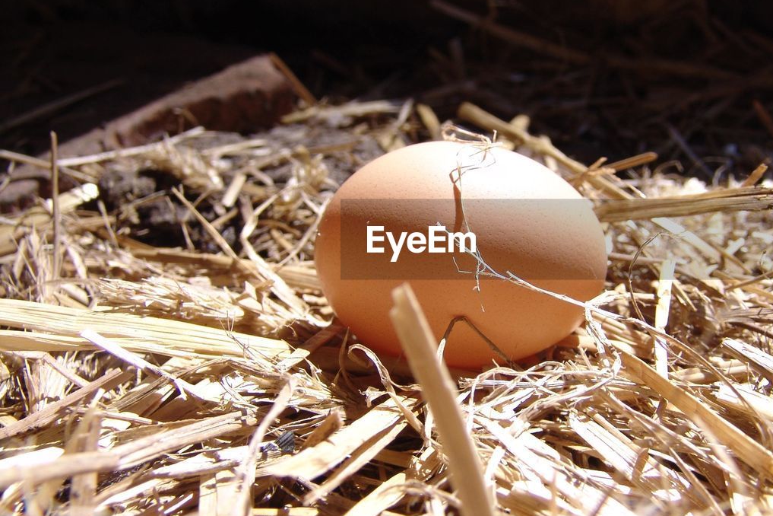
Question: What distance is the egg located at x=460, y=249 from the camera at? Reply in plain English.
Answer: About 17.0 cm.

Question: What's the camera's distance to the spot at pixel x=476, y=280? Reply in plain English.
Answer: About 16.9 cm from the camera.

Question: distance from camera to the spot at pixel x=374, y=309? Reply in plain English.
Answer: 17.7 cm.

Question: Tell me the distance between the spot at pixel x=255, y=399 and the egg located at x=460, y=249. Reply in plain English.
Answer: It comes to 4.8 cm.

